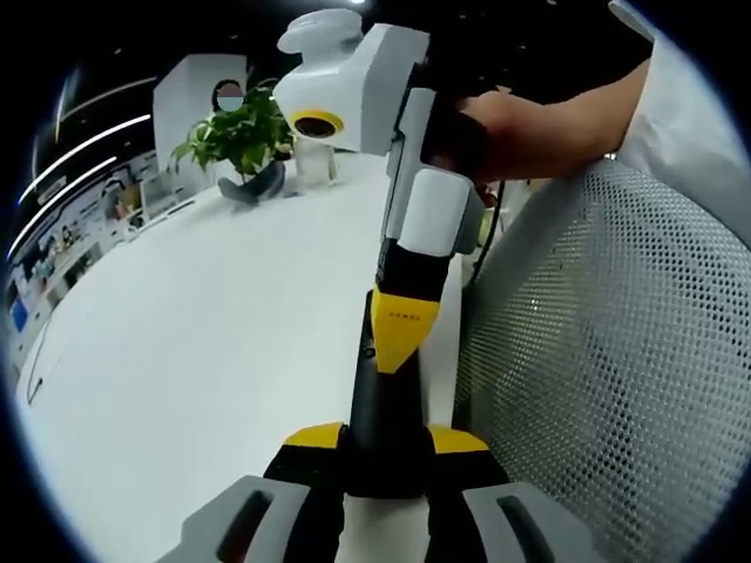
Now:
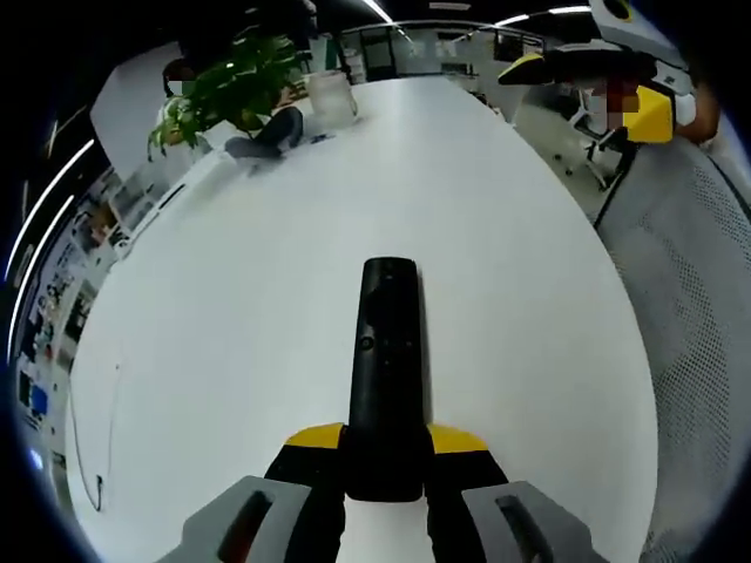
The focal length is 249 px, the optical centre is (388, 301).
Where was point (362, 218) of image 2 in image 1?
[259, 262]
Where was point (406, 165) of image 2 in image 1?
[323, 227]
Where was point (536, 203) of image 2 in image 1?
hidden
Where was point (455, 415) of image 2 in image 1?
[211, 402]
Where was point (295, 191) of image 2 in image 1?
[242, 233]
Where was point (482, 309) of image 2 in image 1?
[277, 339]
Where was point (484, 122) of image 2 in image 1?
hidden
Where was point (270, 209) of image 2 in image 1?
[221, 242]
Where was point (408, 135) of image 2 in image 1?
[353, 203]
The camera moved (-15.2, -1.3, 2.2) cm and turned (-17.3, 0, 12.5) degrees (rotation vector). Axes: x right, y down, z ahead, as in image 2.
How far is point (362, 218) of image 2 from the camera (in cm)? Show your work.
In image 1: (259, 262)
Lens distortion: too large to triangulate
Depth by eye ~ 23.5 cm
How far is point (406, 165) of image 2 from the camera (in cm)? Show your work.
In image 1: (323, 227)
Lens distortion: too large to triangulate
Depth by eye ~ 28.4 cm
